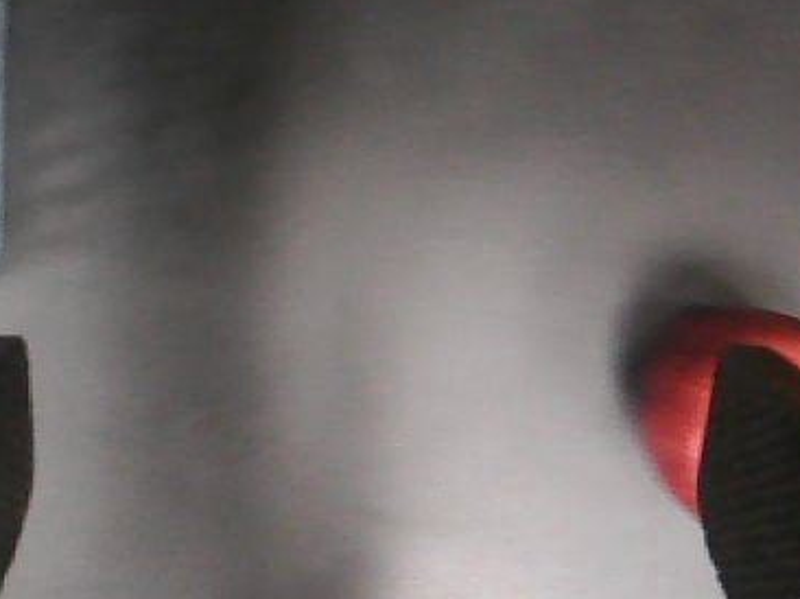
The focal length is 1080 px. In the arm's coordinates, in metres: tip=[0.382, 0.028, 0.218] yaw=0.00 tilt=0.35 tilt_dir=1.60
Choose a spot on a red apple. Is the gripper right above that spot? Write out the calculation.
Red apple: pixel (676, 379)
Where the gripper would land: (368, 206)
Error right in the image ~ 0.111 m
Error up in the image ~ -0.055 m
Image right, in the arm's axes = (cos(yaw), sin(yaw)) = (cos(0.00), sin(0.00)) = (1.000, 0.000)
Image up, in the arm's axes = (-sin(yaw), cos(yaw)) = (0.000, 1.000)
Move = error right * image right + error up * image up = 0.111 * (1.000, 0.000) + (-0.055) * (0.000, 1.000) = (0.111, -0.055) m
New position = tip + move = (0.382, 0.028) + (0.111, -0.055) = (0.493, -0.027) m
Distance to move = sqrt(0.111**2 + (-0.055)**2) = 0.124 m
Lined up (within 0.02 m)? 0.124 >= 0.02, so no
